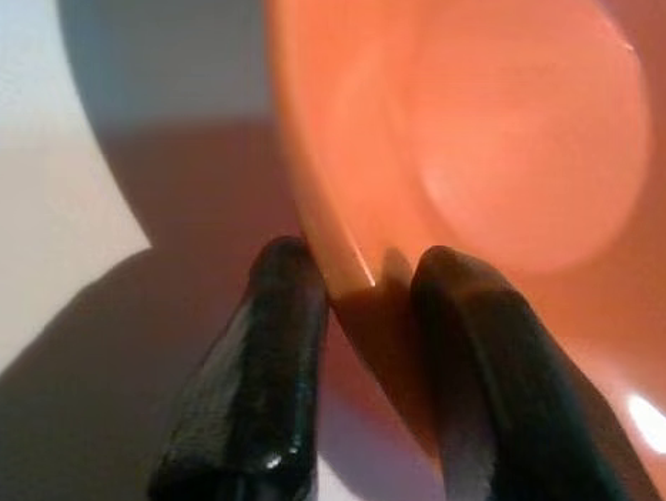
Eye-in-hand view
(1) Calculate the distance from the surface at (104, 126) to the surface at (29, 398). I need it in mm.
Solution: Roughly 56 millimetres in a straight line.
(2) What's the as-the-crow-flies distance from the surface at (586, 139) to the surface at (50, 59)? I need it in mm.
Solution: 134 millimetres or so.
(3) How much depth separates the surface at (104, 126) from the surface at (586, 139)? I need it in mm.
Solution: About 36 millimetres.
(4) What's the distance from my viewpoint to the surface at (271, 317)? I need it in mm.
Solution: I'd say 71 millimetres.
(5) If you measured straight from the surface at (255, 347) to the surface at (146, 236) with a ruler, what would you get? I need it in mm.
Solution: Best guess: 58 millimetres.
